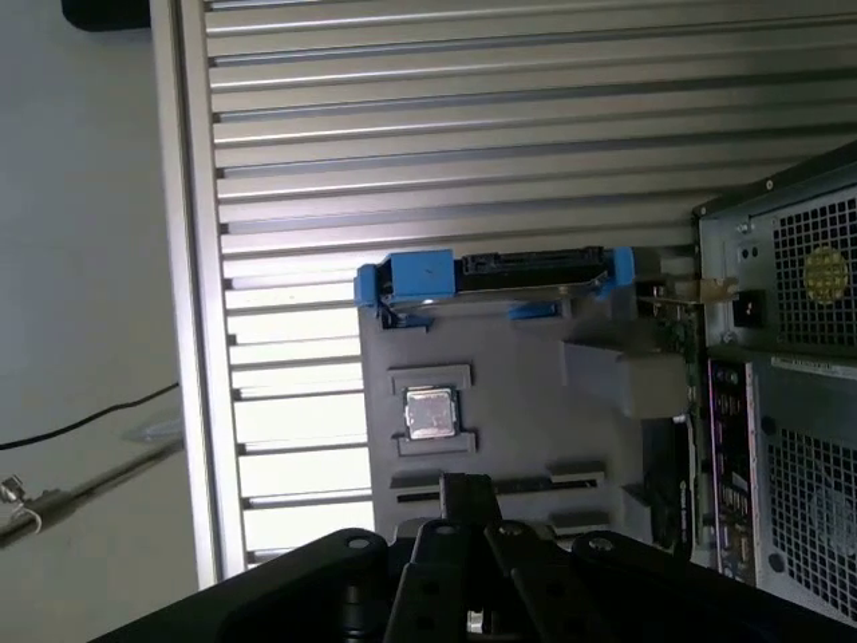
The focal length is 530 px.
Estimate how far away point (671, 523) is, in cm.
31.2
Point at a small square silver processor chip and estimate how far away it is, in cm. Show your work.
Position in the image: (430, 407)
Edge pixels: (431, 387), (431, 438)
Apparent size = 438 - 387 = 51 px
Actual size ~ 3.5 cm
Distance = focal length * actual size / apparent size = 530 * 3.5 / 51 = 36.4 cm
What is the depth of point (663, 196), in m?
0.38
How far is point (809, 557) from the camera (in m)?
0.28
